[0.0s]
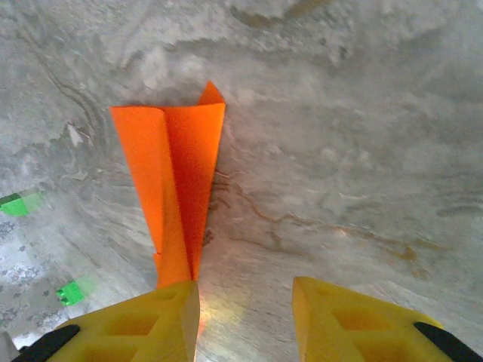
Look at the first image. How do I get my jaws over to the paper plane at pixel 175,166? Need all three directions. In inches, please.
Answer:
The fingertips need to go 1.3 inches to the left, 0.7 inches up and 2.4 inches forward.
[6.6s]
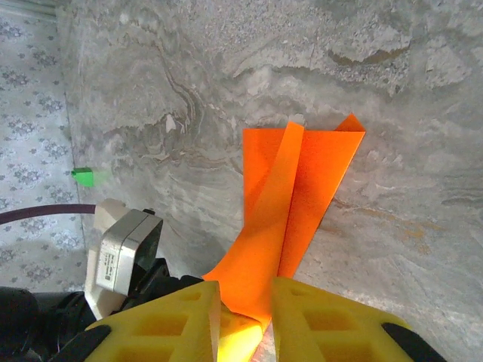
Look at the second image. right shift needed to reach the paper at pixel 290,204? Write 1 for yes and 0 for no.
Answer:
1
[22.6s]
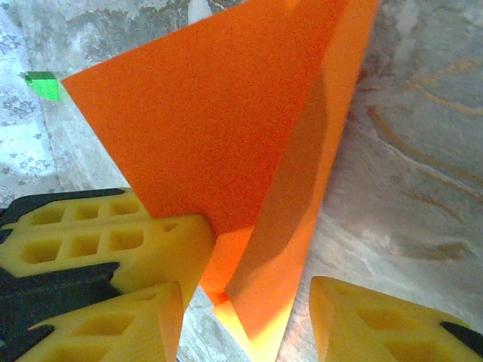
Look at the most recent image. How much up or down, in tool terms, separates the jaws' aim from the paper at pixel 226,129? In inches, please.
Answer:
1.9 inches up relative to the gripper axis.
